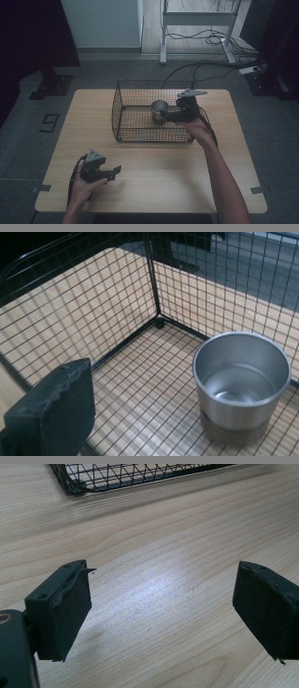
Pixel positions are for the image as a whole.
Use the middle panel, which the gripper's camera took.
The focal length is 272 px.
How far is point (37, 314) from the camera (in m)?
0.45
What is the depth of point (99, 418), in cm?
30.4
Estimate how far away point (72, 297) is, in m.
0.48
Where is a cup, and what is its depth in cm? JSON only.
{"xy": [241, 377], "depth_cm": 28.5}
